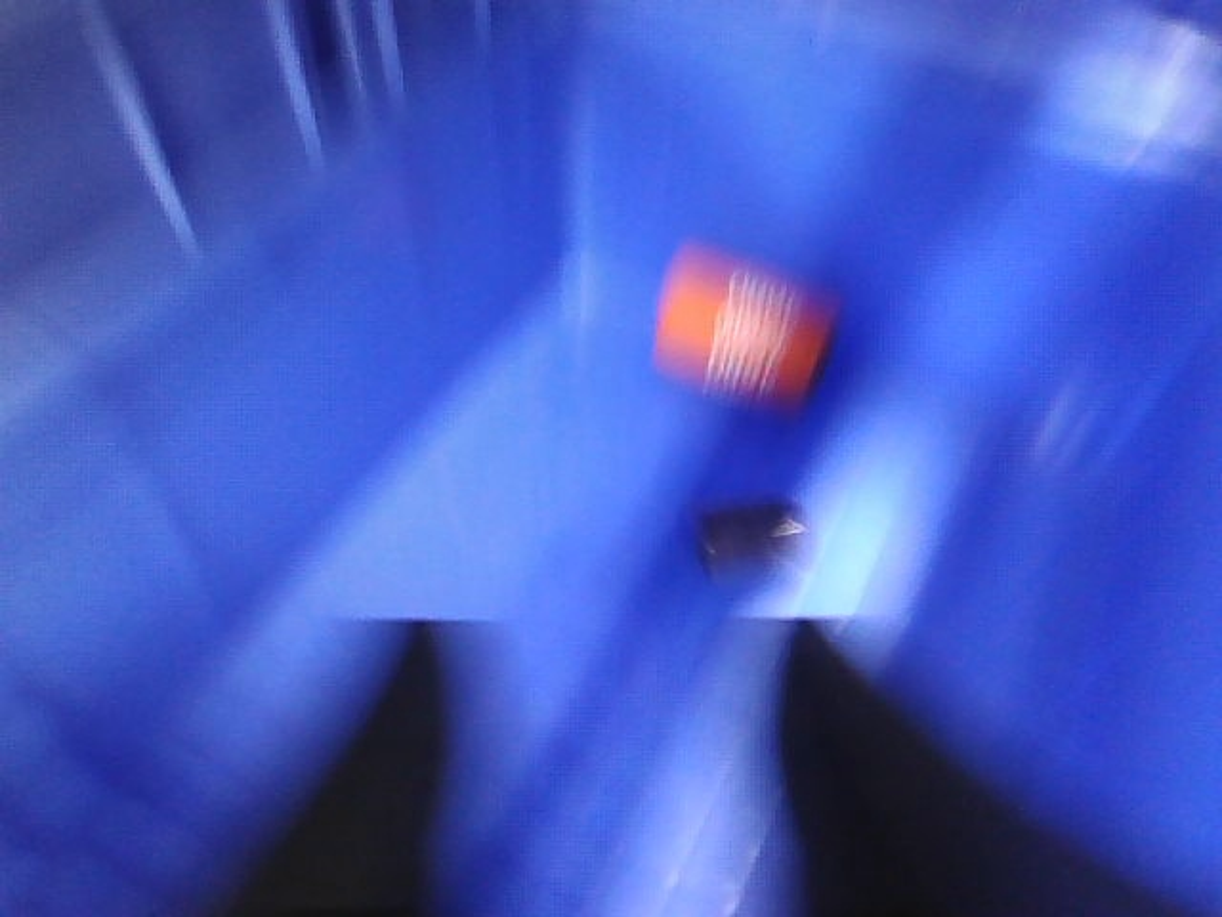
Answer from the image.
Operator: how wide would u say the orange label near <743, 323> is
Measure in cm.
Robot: It's about 7.8 centimetres across.
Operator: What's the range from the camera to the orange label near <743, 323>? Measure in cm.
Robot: I'd say 42.1 centimetres.
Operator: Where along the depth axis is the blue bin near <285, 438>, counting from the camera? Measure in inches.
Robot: 13.2 inches, roughly.
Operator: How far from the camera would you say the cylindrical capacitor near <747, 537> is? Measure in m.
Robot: 0.378 metres.
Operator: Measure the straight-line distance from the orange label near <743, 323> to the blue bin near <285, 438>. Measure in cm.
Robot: Somewhere around 19.8 centimetres.
